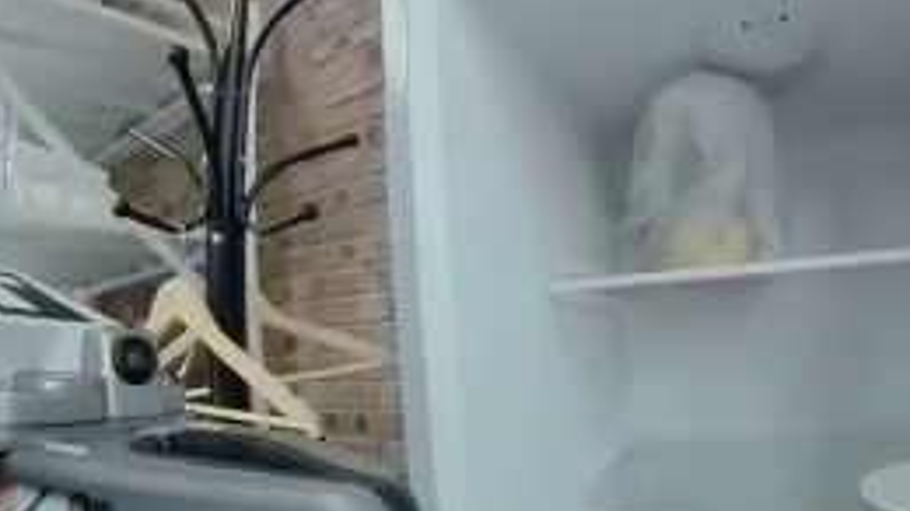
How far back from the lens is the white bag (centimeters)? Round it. 46
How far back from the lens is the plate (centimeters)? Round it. 38
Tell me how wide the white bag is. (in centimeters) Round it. 14
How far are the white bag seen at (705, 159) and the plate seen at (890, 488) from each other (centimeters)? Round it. 33
